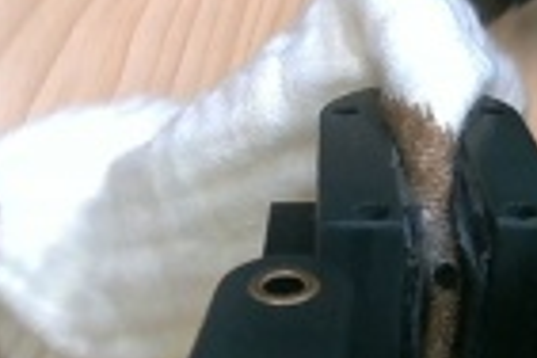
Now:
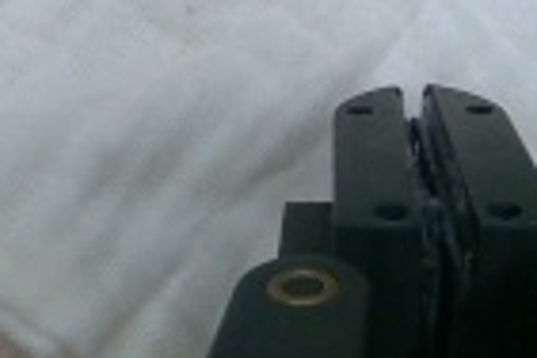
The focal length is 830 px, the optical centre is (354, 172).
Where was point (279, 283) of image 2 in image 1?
on the gripper
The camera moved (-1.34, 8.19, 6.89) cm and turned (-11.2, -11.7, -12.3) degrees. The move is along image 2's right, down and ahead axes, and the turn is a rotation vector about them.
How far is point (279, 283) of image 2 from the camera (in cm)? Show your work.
Same point in image 1: it moves with the camera, so can't triangulate
Depth ≈ 7.3 cm
